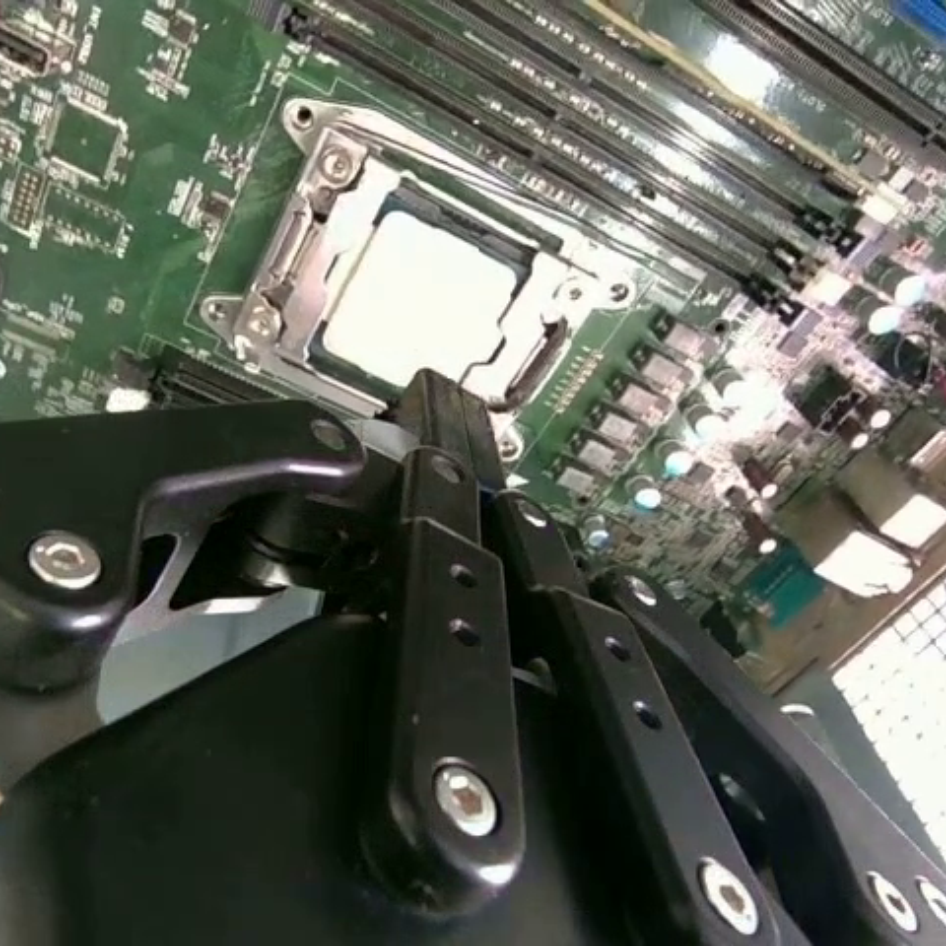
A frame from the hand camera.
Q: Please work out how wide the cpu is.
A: 43 mm.
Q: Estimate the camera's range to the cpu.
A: 203 mm.
